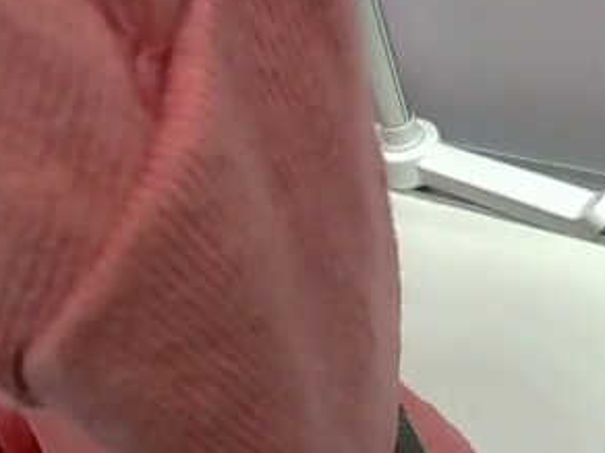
Q1. Is it point <222, 27> or point <548, 238> that's farther from the camera?
A1. Point <548, 238>

Q2. How far is point <548, 238> located from point <450, 29> in centimetres?
A2. 18.2 cm

Q3. What's the camera depth reading for point <440, 96> in centimetres?
A3. 65.7 cm

Q4. What is the distance between the camera and point <450, 29> in centimetres?
A4. 60.9 cm

